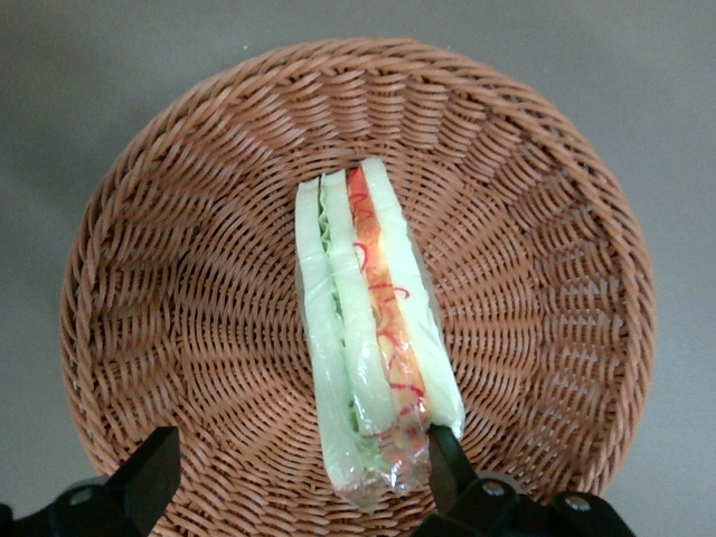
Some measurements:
[request] Which of the basket near (167,281) and the sandwich near (365,336) is at the front, depth-wise?
[reply] The sandwich.
[request] Quick one: depth of the point at (694,57)?
[reply] 25.6 centimeters.
[request] What distance is the point at (528,463) from the camera at?
[reply] 24.6 centimeters.
